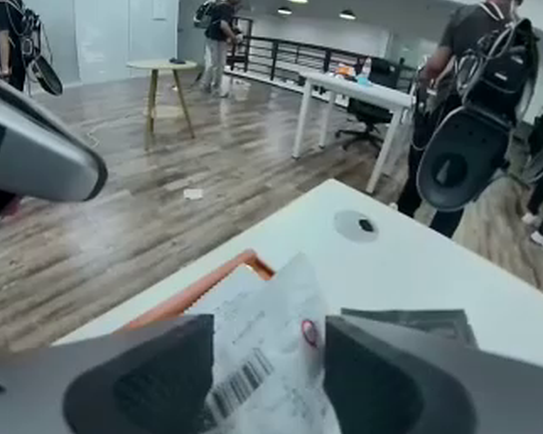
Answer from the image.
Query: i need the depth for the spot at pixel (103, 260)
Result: Roughly 112 centimetres
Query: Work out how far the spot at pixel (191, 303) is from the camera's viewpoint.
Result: Roughly 14 centimetres
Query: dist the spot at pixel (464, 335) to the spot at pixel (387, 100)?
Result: Roughly 180 centimetres
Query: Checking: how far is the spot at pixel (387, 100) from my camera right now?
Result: Roughly 155 centimetres
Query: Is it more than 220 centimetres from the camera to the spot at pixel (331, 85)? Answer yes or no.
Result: No
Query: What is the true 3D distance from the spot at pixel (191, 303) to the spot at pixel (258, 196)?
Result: Roughly 160 centimetres
